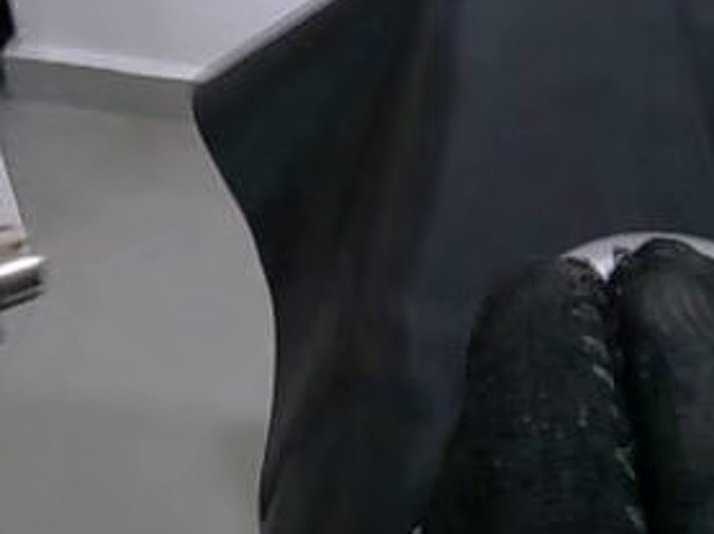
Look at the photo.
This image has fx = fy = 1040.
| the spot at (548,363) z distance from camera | 69 mm |
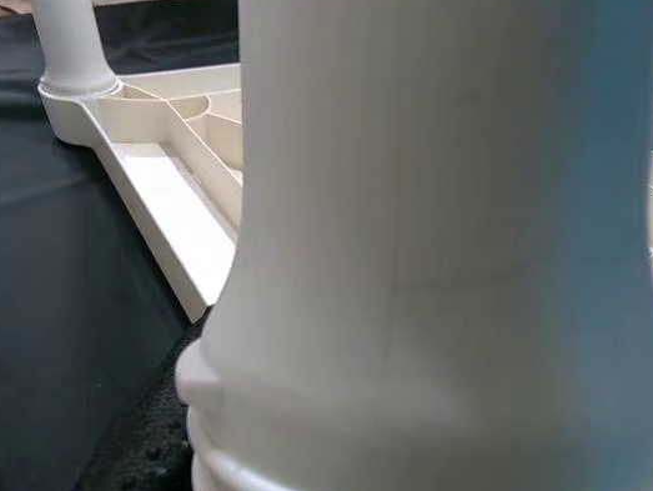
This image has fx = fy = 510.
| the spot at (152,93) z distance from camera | 370 mm |
